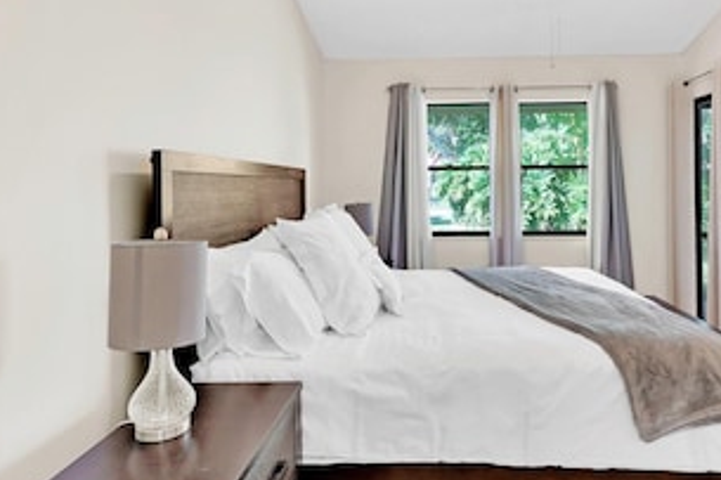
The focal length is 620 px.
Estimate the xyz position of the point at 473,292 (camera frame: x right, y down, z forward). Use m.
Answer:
(0.59, 0.26, 3.16)

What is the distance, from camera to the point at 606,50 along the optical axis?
479cm

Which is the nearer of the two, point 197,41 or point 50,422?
point 50,422

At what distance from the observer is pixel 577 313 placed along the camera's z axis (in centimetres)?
245

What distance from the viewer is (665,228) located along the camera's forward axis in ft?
16.2

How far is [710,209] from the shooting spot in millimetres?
4316

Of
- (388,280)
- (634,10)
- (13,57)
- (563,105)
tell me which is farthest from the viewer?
(563,105)

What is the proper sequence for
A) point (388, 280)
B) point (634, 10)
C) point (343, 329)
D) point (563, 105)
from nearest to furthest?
1. point (343, 329)
2. point (388, 280)
3. point (634, 10)
4. point (563, 105)

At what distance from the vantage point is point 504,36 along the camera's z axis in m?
4.65

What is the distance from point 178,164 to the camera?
224cm

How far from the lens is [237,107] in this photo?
3.09 metres

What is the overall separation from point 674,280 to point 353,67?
323 cm

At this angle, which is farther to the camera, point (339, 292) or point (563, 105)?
point (563, 105)

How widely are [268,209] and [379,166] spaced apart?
202cm

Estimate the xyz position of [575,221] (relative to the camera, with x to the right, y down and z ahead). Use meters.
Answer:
(1.86, -0.17, 5.16)

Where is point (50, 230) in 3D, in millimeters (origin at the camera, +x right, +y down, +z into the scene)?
(-747, -34, 1656)

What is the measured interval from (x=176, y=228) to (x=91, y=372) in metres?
0.55

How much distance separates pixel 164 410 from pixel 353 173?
3.82m

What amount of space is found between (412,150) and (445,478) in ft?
11.1

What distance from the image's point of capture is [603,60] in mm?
4883

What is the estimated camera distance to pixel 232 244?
2.86 m

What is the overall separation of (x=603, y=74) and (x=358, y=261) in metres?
3.33

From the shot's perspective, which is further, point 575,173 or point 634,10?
point 575,173
